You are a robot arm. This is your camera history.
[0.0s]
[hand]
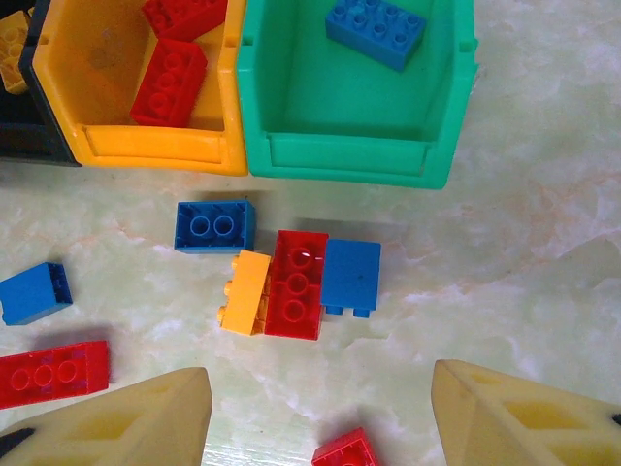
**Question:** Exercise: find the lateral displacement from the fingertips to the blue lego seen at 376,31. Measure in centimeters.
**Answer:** right: 4.1

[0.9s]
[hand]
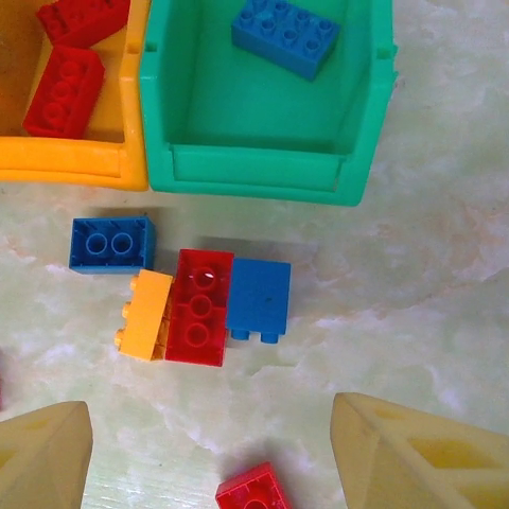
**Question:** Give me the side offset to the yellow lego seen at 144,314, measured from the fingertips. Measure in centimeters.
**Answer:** left: 3.3

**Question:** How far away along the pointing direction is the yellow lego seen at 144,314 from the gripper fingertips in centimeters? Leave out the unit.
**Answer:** 12.4

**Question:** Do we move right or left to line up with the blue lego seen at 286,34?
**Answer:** right

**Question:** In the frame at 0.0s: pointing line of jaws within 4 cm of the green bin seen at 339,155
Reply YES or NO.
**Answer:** YES

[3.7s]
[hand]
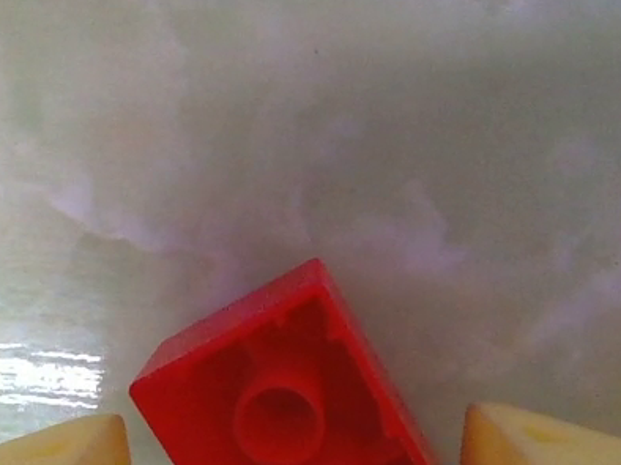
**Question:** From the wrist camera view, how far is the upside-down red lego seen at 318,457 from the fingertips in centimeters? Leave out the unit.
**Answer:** 0.5

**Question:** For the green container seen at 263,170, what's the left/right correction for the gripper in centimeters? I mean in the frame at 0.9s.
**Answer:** right: 3.2

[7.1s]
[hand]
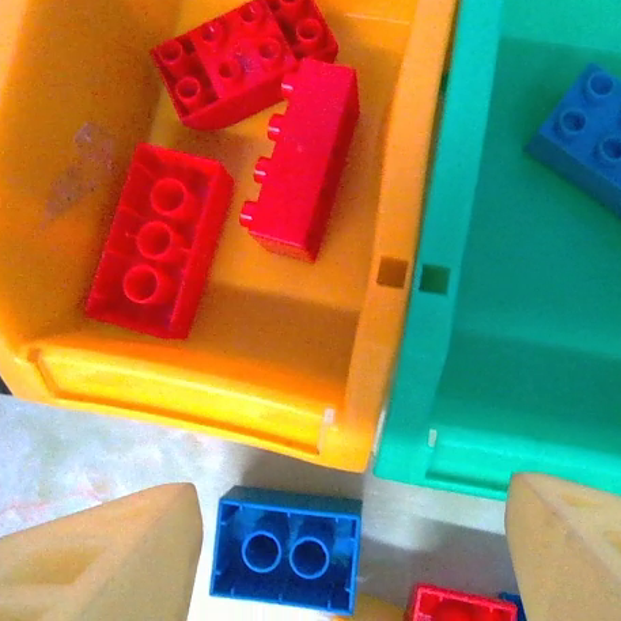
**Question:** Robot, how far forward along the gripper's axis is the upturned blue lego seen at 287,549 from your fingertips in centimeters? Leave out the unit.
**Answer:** 5.7

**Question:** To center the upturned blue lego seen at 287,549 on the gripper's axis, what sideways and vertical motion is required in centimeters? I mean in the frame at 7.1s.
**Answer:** left: 2.0; down: 8.1

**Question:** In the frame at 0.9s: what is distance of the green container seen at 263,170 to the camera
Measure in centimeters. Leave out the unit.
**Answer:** 22.8

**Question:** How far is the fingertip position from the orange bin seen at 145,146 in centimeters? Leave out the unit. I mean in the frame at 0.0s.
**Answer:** 20.6

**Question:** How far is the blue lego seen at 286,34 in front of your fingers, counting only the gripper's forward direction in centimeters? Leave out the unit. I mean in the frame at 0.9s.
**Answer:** 23.0

